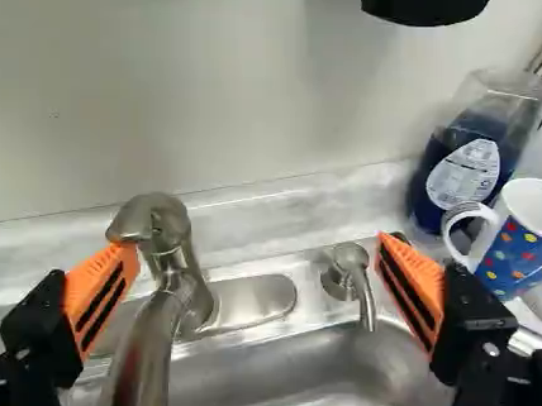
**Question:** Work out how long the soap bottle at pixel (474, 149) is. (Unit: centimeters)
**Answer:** 21.8cm

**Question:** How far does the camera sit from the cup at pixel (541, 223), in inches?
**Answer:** 11.5in

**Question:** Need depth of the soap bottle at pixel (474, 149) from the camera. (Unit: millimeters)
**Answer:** 319mm

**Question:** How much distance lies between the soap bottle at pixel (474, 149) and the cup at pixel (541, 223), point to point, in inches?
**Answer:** 3.6in

